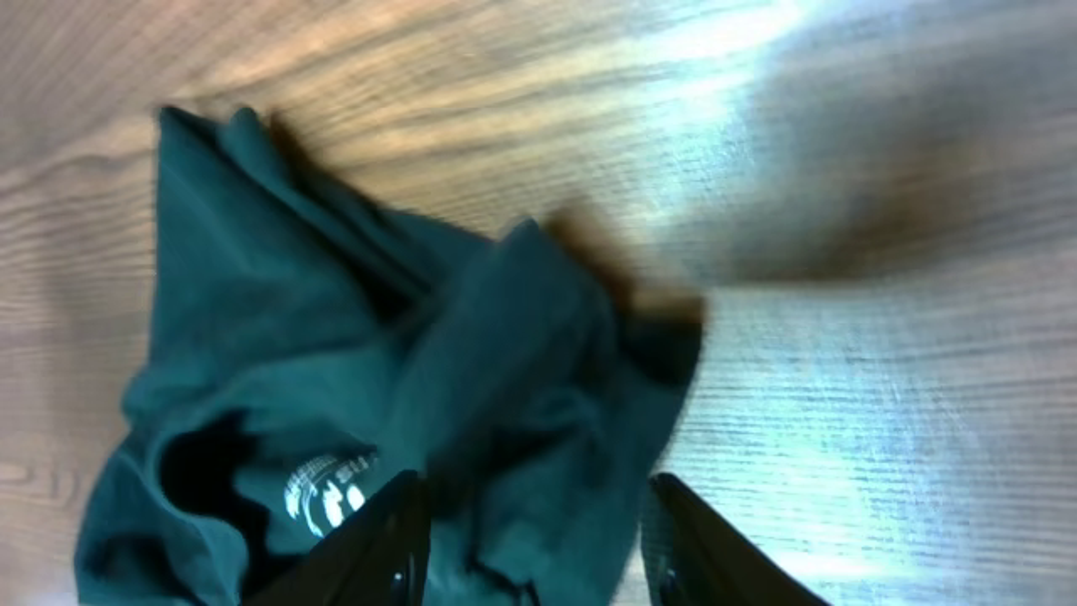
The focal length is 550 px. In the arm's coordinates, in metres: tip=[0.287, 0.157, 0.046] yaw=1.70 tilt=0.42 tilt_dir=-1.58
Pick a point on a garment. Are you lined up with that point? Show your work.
Garment: pixel (379, 345)
Where the gripper would land: (591, 411)
Error right in the picture ≈ -0.051 m
Error up in the picture ≈ 0.009 m
Picture right, in the arm's axes = (cos(yaw), sin(yaw)) = (cos(1.70), sin(1.70)) = (-0.129, 0.992)
Picture up, in the arm's axes = (-sin(yaw), cos(yaw)) = (-0.992, -0.129)
Move = error right * picture right + error up * picture up = -0.051 * (-0.129, 0.992) + 0.009 * (-0.992, -0.129) = (-0.002, -0.052) m
New position = tip + move = (0.287, 0.157) + (-0.002, -0.052) = (0.285, 0.105) m
Length of the move = sqrt((-0.002)^2 + (-0.052)^2) = 0.052 m
Lined up (within 0.02 m)? 0.052 >= 0.02, so no
